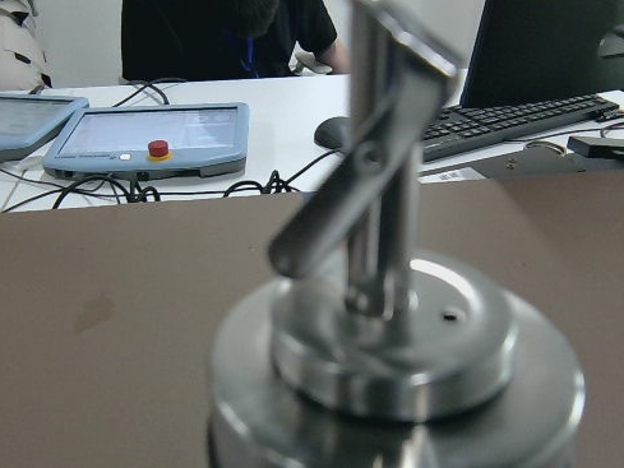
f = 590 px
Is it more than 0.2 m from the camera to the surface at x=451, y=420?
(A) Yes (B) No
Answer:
(B)
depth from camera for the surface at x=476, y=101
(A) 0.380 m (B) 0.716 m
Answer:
(B)
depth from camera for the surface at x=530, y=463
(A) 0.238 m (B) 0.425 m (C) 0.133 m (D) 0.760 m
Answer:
(C)
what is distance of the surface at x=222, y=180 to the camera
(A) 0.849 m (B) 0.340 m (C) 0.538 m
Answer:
(A)
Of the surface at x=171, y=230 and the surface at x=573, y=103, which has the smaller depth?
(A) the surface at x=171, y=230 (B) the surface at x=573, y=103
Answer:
(A)
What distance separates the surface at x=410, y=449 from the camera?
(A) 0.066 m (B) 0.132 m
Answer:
(B)
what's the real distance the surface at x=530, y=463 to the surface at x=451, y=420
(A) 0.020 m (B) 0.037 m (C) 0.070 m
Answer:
(A)
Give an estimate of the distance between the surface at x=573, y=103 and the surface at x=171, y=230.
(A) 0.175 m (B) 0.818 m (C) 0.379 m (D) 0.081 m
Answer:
(B)
